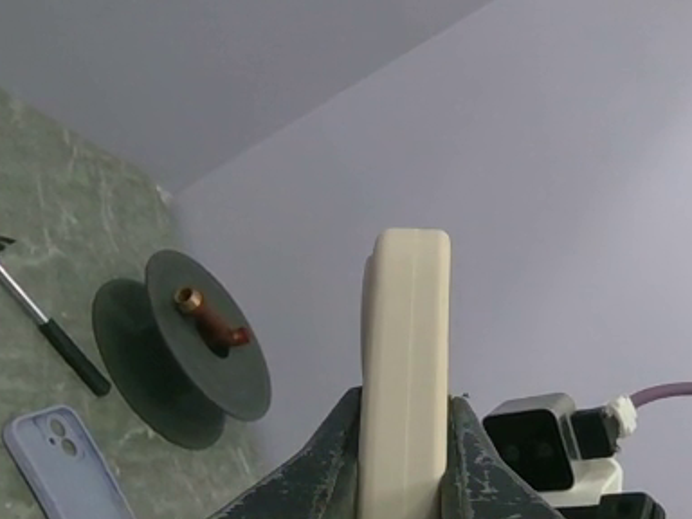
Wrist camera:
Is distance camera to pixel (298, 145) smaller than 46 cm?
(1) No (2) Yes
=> (1) No
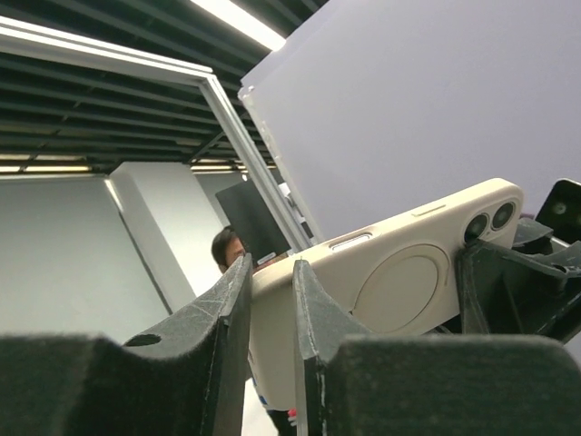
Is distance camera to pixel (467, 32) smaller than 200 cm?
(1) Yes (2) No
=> (1) Yes
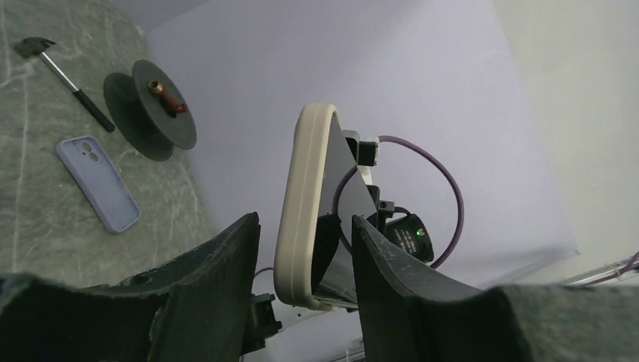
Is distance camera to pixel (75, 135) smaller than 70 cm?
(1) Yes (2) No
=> (1) Yes
